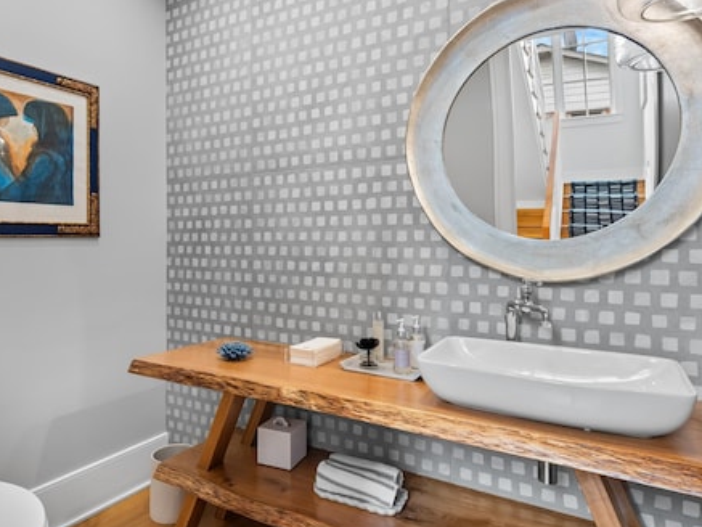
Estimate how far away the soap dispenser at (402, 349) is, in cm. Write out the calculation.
Opposite edges: (399, 318), (403, 374)
Physical size ≈ 19.9 cm
Size in pixels = √((403 - 399)² + (374 - 318)²) = 56 px
Focal length ≈ 530 px
Distance from the camera = focal length · physical size / size in pixels = 530 · 19.9 / 56 = 188.3 cm
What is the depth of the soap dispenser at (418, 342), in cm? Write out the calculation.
Opposite edges: (417, 315), (417, 368)
Physical size ≈ 18.7 cm
Size in pixels = 368 - 315 = 53 px
Distance from the camera = focal length · physical size / size in pixels = 530 · 18.7 / 53 = 187.0 cm
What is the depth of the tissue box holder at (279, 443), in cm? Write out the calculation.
Opposite edges: (282, 416), (282, 469)
Physical size ≈ 21.4 cm
Size in pixels = 469 - 416 = 53 px
Distance from the camera = focal length · physical size / size in pixels = 530 · 21.4 / 53 = 214.0 cm
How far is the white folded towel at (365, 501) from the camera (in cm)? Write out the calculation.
Opposite edges: (313, 491), (408, 496)
Physical size ≈ 32.4 cm
Size in pixels = √((408 - 313)² + (496 - 491)²) = 95 px
Distance from the camera = focal length · physical size / size in pixels = 530 · 32.4 / 95 = 180.8 cm
